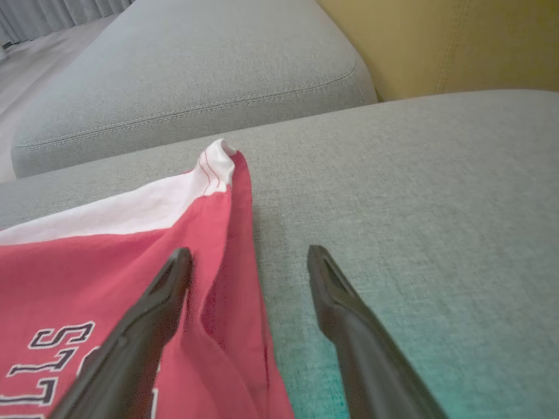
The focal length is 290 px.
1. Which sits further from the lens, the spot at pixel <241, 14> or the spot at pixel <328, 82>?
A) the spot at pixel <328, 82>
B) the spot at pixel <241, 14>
B
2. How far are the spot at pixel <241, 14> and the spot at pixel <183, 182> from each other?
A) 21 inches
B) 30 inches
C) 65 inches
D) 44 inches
A
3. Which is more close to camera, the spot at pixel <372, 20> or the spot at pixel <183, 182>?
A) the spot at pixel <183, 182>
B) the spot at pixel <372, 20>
A
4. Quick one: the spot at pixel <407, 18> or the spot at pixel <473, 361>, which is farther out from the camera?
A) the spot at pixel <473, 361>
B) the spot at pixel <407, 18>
B
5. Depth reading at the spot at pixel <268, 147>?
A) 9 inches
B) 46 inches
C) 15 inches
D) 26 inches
A
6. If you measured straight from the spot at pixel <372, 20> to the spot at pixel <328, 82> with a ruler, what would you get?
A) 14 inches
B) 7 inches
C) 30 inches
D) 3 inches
B
